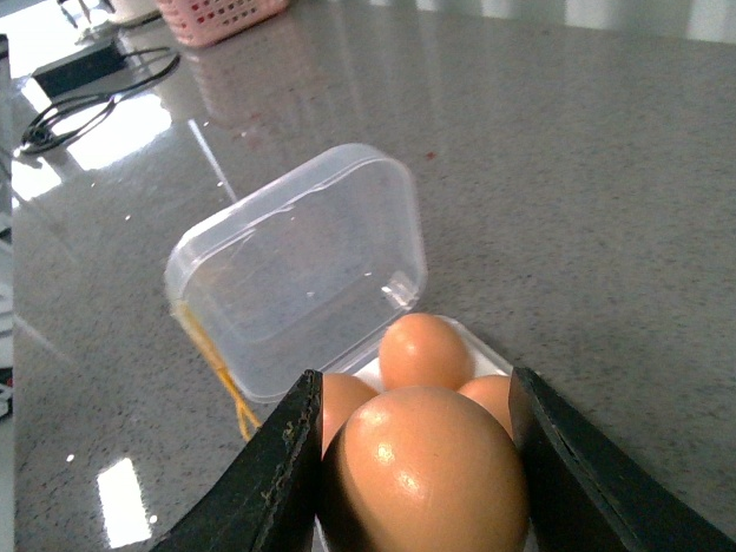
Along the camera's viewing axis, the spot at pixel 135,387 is 30.7 centimetres out.
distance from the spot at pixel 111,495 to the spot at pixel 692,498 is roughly 27.8 centimetres
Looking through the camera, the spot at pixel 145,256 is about 42.4 centimetres away.
